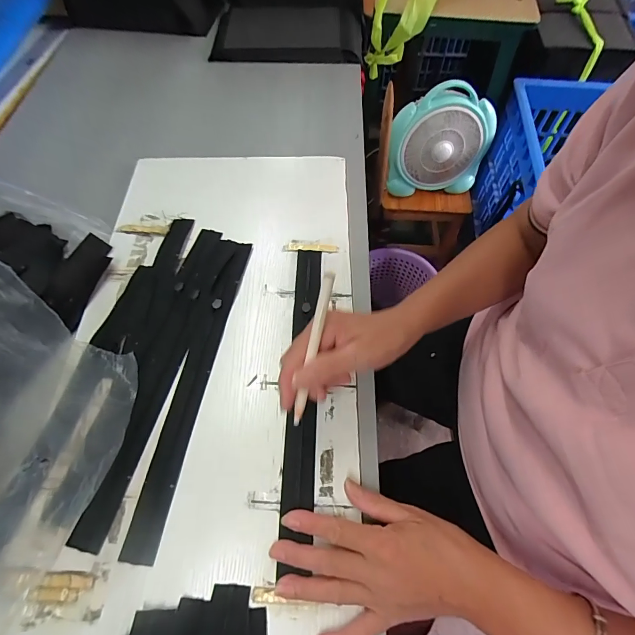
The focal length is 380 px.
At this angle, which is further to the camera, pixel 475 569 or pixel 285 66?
pixel 285 66

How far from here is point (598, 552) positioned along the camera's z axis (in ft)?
0.762

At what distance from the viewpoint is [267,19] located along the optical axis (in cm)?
77.1

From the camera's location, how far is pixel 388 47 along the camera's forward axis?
83.2 cm

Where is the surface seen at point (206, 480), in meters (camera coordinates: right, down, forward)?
(-0.104, 0.152, 0.351)

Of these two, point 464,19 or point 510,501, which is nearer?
point 510,501

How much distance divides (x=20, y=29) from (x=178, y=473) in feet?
3.115

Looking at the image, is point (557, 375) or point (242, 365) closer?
point (557, 375)

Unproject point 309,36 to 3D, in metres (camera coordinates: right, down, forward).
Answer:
(-0.018, -0.623, 0.832)

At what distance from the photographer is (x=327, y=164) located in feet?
1.876

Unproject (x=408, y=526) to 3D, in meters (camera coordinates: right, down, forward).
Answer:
(0.074, 0.170, 0.307)

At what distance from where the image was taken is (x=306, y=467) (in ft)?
1.182

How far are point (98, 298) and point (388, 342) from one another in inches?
13.74

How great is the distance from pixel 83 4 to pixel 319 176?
24.31 inches

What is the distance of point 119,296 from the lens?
1.476 feet

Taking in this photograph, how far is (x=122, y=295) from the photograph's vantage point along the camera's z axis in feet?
1.479

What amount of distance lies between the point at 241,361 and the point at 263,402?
51mm

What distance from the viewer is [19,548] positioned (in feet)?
1.068

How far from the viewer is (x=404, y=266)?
1095mm

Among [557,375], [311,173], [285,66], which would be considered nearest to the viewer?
[557,375]

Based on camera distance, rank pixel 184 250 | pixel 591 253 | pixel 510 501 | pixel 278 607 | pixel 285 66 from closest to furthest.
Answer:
pixel 591 253 → pixel 278 607 → pixel 510 501 → pixel 184 250 → pixel 285 66

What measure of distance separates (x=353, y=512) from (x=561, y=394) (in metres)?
0.200

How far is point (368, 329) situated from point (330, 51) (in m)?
0.613
